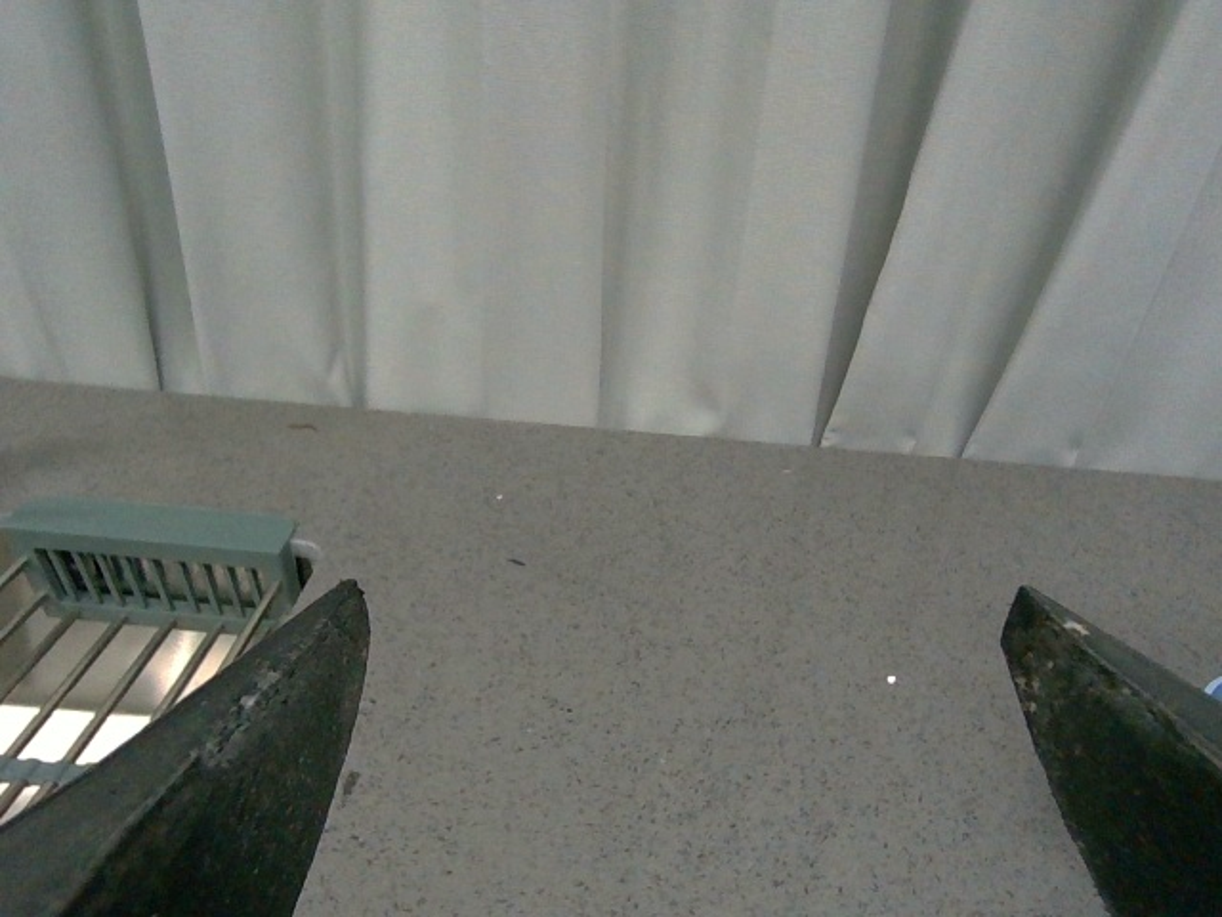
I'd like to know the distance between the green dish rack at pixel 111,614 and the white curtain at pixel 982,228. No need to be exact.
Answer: 67 centimetres
